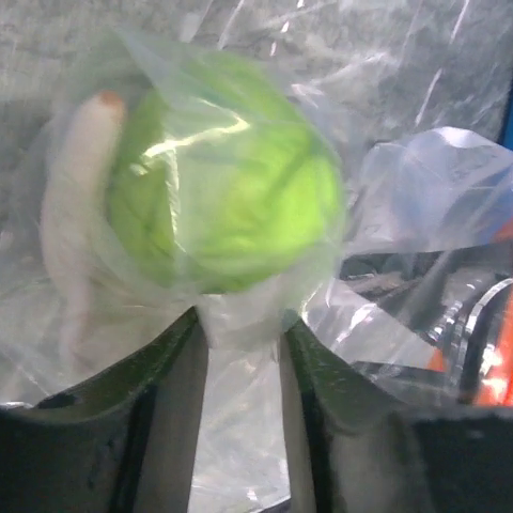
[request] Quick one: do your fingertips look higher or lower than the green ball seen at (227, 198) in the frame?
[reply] lower
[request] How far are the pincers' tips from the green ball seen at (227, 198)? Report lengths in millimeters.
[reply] 40 mm
